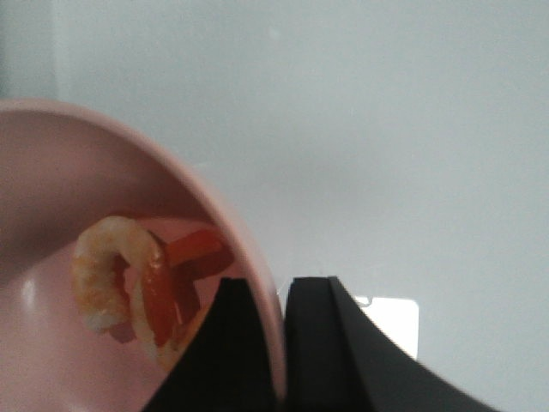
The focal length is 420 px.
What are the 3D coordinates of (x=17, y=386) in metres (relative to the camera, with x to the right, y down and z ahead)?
(-0.094, 0.068, 0.152)

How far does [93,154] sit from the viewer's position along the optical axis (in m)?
0.143

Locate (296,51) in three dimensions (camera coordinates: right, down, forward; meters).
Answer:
(0.010, -0.082, 0.238)

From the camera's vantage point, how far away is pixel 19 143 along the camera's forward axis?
0.439 feet

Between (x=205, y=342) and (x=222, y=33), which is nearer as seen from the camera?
(x=205, y=342)

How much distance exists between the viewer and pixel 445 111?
236 mm

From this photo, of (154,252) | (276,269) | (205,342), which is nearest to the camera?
(205,342)

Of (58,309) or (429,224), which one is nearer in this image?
(58,309)

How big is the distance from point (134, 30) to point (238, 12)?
6.0cm

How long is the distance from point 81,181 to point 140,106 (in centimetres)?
10.2

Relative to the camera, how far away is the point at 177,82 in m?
0.240

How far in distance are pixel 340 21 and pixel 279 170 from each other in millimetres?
90

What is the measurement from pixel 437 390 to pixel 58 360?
145 millimetres

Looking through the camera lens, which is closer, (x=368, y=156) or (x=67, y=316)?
(x=67, y=316)

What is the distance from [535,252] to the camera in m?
0.234

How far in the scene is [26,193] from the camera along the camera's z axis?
0.475ft

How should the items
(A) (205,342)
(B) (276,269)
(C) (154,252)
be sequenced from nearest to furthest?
(A) (205,342), (C) (154,252), (B) (276,269)

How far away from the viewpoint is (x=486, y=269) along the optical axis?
234 mm

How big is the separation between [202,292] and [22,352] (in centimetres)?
7.1

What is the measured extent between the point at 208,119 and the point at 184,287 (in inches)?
4.69

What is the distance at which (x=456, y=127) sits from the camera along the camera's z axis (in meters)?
0.236

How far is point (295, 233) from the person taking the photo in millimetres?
236

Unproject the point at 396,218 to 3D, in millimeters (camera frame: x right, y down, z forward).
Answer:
(67, 12, 236)
